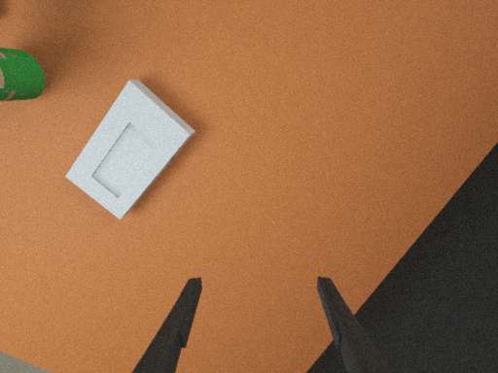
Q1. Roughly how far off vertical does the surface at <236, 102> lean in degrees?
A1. 90

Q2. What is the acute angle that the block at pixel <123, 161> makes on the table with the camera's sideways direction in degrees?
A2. 48

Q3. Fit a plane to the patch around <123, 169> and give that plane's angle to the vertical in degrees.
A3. 90

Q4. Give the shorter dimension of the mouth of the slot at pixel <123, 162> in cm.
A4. 4

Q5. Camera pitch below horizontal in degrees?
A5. 68

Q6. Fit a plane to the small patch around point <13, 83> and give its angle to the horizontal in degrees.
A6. 90

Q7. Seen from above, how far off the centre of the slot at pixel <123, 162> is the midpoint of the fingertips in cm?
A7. 17

